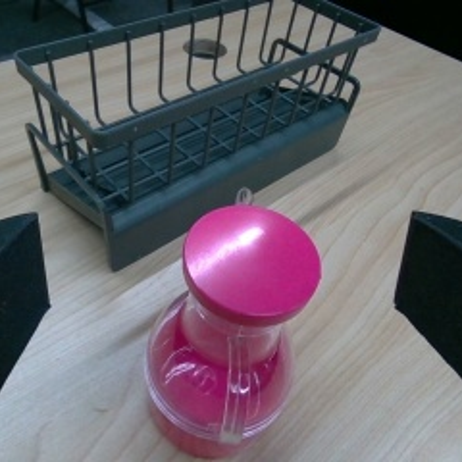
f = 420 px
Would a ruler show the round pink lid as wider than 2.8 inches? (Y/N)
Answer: N
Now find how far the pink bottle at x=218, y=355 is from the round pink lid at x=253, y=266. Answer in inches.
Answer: 1.5 inches
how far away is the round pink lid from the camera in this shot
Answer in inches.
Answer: 5.0 inches
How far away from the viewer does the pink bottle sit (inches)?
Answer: 5.7 inches
